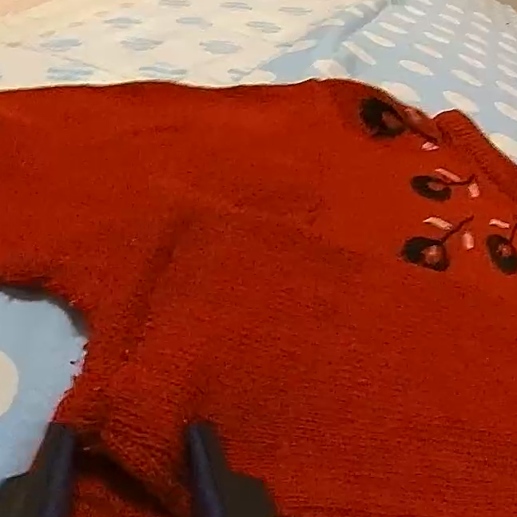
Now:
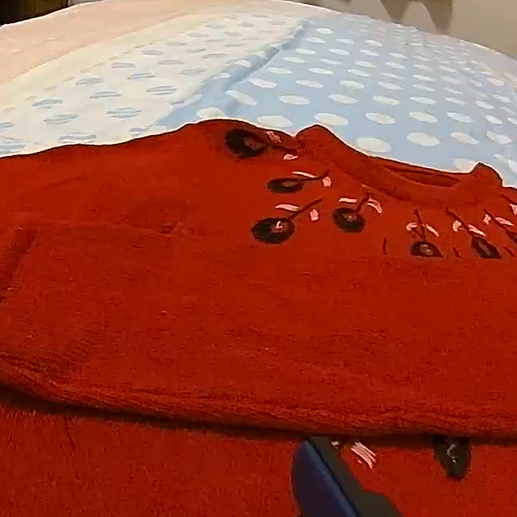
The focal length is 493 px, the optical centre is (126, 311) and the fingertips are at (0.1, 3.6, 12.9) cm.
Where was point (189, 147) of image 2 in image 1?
[313, 111]
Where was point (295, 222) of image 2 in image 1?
[448, 247]
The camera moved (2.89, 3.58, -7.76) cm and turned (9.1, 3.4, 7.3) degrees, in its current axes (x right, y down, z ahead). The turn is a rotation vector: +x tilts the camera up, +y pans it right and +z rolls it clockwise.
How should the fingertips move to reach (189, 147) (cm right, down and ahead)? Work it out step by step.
In image 1: (313, 111)
Lens distortion: too large to triangulate
Estimated depth: about 33.1 cm
Right of the camera: about 4.5 cm
Down from the camera: about -11.6 cm
Offset = (right, down, depth) - fingertips = (4.5, -11.6, 33.1) - (0.1, 3.6, 12.9) = (4.4, -15.2, 20.2) cm
Is that point where the fingertips would close? no
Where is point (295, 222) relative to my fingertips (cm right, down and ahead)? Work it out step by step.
In image 1: (448, 247)
Lens distortion: too large to triangulate
Estimated depth: about 26.7 cm
Right of the camera: about 9.7 cm
Down from the camera: about -5.1 cm
Offset = (right, down, depth) - fingertips = (9.7, -5.1, 26.7) - (0.1, 3.6, 12.9) = (9.6, -8.7, 13.8) cm
Is that point where the fingertips would close? no
